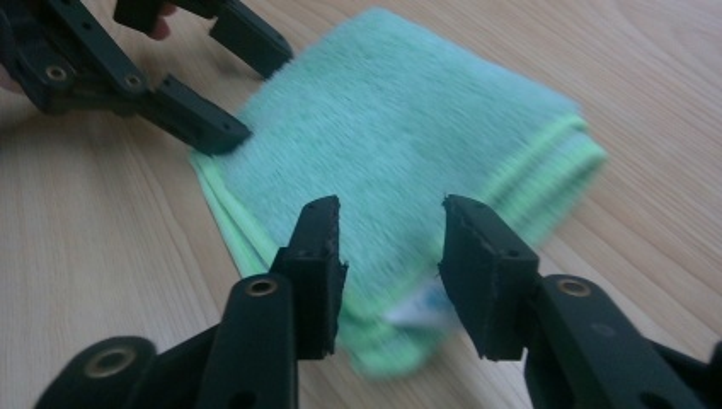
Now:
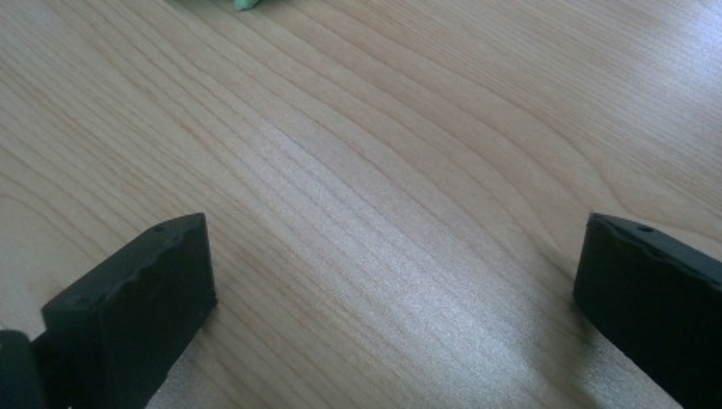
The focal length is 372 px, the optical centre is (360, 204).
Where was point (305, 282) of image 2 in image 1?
out of view
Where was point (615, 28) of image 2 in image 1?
out of view
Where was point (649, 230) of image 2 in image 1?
on the gripper
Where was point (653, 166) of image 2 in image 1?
out of view
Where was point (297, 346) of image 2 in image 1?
out of view
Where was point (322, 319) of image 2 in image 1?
out of view
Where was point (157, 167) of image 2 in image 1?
out of view
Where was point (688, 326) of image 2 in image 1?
on the gripper
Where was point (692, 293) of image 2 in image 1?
on the gripper
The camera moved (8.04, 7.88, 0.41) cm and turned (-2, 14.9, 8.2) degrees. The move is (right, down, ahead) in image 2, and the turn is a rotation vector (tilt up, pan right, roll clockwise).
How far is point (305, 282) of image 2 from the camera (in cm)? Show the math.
Same point in image 1: out of view, so can't triangulate
Depth ≈ 9.8 cm
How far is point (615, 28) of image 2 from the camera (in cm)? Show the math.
Same point in image 1: out of view, so can't triangulate
Depth ≈ 14.1 cm
